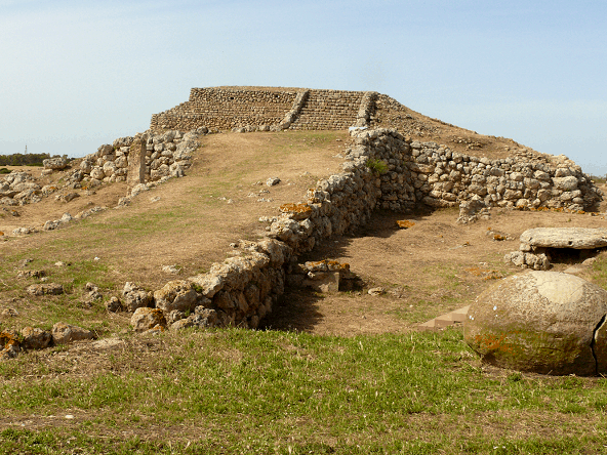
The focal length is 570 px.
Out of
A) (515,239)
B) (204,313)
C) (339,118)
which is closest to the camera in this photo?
(204,313)

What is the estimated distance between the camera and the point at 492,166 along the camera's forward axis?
26606mm

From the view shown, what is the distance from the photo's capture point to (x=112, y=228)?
16.3 metres

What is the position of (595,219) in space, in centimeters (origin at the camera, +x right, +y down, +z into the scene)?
(1153, -30, 2274)

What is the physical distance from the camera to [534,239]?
57.5 ft

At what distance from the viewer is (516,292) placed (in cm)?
854

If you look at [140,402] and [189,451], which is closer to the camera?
[189,451]

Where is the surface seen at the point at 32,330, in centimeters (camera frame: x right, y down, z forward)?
(-436, 165, 903)

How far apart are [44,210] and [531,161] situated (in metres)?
22.7

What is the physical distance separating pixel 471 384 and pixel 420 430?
175 centimetres

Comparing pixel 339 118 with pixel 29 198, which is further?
pixel 339 118

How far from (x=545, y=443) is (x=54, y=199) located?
2478 centimetres

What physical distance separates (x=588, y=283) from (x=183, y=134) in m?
22.7

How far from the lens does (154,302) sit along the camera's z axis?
10697mm

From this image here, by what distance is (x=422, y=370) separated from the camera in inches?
341

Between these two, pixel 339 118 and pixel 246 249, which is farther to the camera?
pixel 339 118

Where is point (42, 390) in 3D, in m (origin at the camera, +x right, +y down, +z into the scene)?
(-3.50, 2.19, 7.52)

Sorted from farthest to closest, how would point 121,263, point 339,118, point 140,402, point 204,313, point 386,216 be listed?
1. point 339,118
2. point 386,216
3. point 121,263
4. point 204,313
5. point 140,402

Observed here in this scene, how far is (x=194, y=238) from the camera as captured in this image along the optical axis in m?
14.7

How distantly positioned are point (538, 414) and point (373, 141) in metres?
20.6

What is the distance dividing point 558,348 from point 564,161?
23.0 metres

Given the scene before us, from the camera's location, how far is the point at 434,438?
650 centimetres

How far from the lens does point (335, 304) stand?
1401 cm
